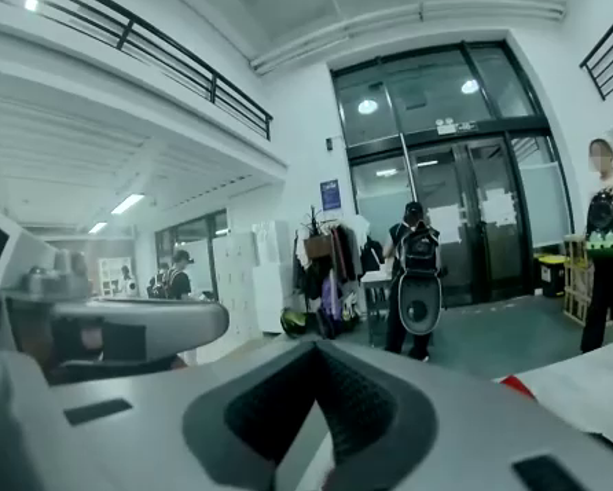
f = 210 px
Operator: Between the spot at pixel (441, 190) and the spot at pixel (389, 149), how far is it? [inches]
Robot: The direct distance between the spot at pixel (389, 149) and the spot at pixel (441, 190) works out to 39 in.
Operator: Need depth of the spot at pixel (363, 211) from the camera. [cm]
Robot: The spot at pixel (363, 211) has a depth from the camera of 310 cm.
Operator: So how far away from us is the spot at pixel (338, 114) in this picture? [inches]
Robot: The depth of the spot at pixel (338, 114) is 118 in.
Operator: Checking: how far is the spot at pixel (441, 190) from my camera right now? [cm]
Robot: The spot at pixel (441, 190) has a depth from the camera of 262 cm.
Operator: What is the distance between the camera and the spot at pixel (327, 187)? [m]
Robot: Seen from the camera, the spot at pixel (327, 187) lies at a depth of 3.00 m.
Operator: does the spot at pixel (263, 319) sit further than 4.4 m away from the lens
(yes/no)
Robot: No
